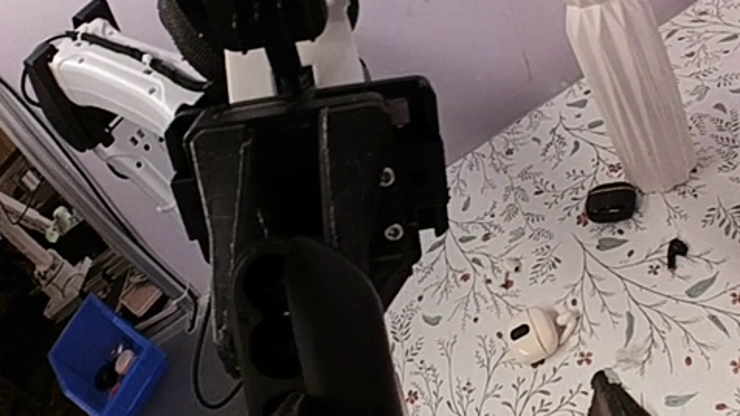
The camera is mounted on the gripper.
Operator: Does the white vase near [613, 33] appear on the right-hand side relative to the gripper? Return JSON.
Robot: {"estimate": true}
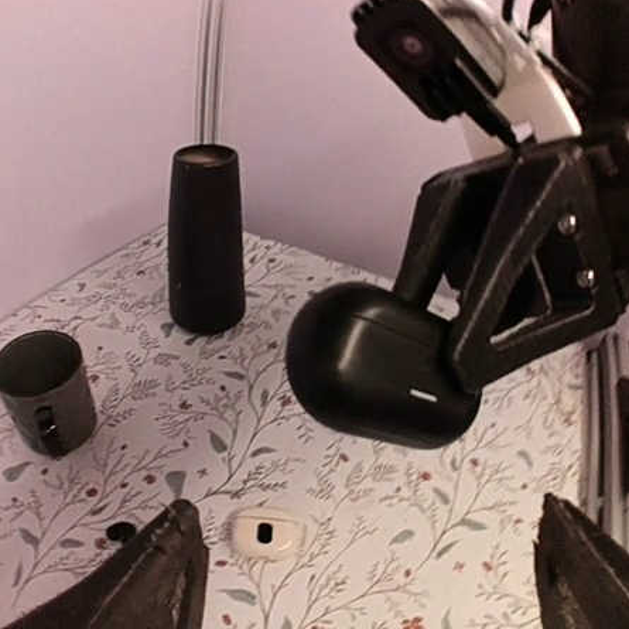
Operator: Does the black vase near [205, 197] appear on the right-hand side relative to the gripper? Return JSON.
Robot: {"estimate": false}
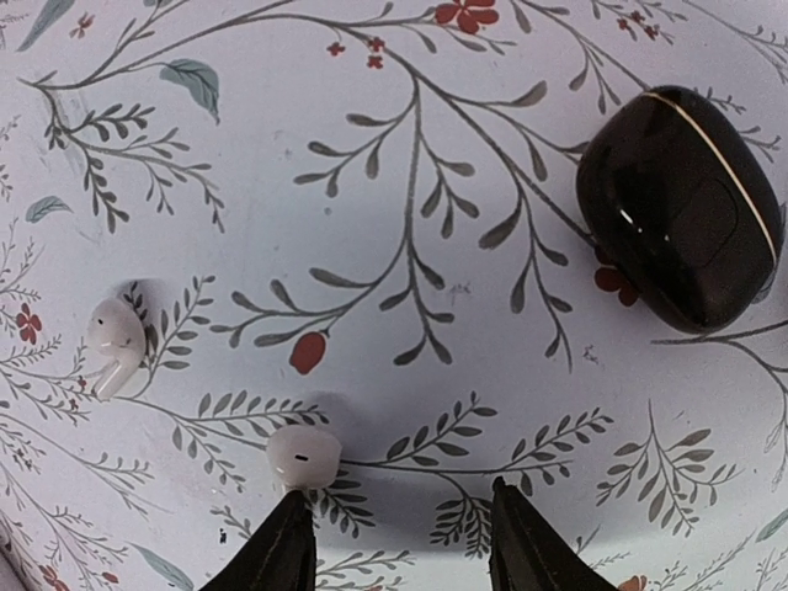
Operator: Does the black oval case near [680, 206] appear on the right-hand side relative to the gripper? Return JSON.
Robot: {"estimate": true}
